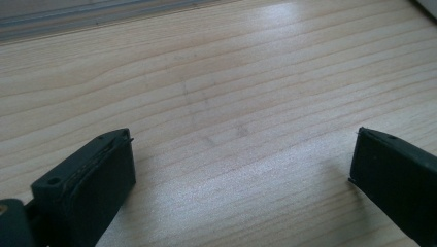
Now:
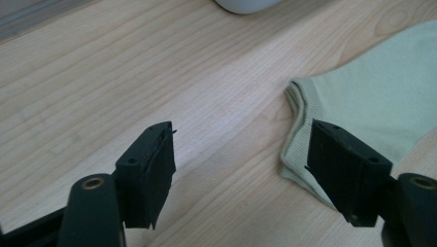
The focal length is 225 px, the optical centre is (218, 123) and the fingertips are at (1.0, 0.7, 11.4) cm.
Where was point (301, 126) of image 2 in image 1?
out of view
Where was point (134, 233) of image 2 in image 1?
out of view
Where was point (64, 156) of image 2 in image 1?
[224, 151]
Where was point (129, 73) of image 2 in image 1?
[316, 72]
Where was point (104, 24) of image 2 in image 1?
[289, 14]
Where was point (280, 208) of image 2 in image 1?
out of view
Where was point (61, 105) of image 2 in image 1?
[230, 87]
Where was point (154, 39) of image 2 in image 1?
[347, 42]
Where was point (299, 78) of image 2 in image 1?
out of view
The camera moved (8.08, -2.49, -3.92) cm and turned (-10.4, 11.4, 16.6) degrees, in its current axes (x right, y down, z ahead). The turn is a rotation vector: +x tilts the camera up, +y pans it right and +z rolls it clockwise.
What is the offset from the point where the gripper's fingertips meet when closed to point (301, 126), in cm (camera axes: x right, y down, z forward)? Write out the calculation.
In image 1: out of view, so can't triangulate
Estimated depth ≈ 16.0 cm
Right of the camera = (x − centre x) × depth ÷ focal length = (301 − 218) × 16.0 ÷ 225 = 5.9 cm
Down from the camera = (y − centre y) × depth ÷ focal length = (126 − 123) × 16.0 ÷ 225 = 0.2 cm
Offset = (right, down, depth) − fingertips = (5.9, 0.2, 16.0) − (1.0, 0.7, 11.4) = (4.9, -0.5, 4.6) cm
Between the fingers? no
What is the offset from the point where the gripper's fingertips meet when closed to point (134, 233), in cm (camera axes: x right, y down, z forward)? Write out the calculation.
In image 1: out of view, so can't triangulate
Estimated depth ≈ 13.1 cm
Right of the camera = (x − centre x) × depth ÷ focal length = (134 − 218) × 13.1 ÷ 225 = -4.9 cm
Down from the camera = (y − centre y) × depth ÷ focal length = (233 − 123) × 13.1 ÷ 225 = 6.4 cm
Offset = (right, down, depth) − fingertips = (-4.9, 6.4, 13.1) − (1.0, 0.7, 11.4) = (-5.9, 5.7, 1.7) cm
Between the fingers? no
